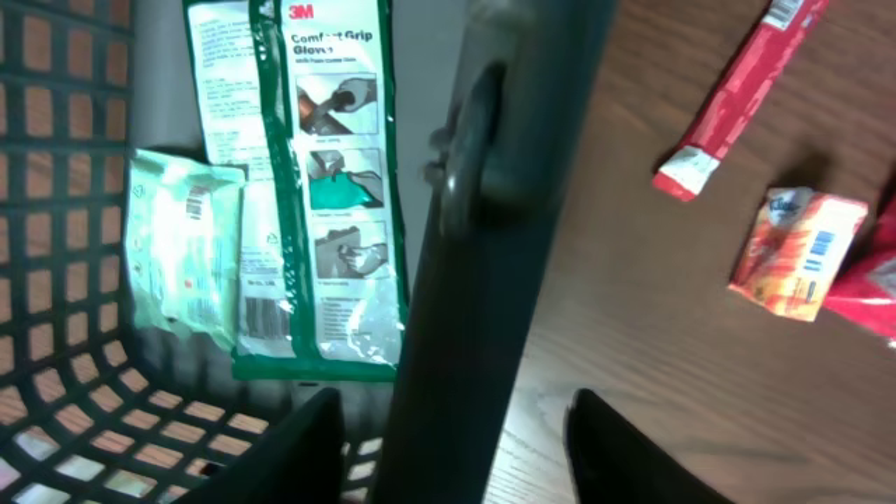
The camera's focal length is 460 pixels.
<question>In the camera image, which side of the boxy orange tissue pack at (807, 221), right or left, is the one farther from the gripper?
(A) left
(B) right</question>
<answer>B</answer>
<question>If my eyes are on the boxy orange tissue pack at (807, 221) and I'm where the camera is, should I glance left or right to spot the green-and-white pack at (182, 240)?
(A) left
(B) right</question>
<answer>A</answer>
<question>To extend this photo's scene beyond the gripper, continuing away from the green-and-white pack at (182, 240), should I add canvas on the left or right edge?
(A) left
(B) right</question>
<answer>B</answer>
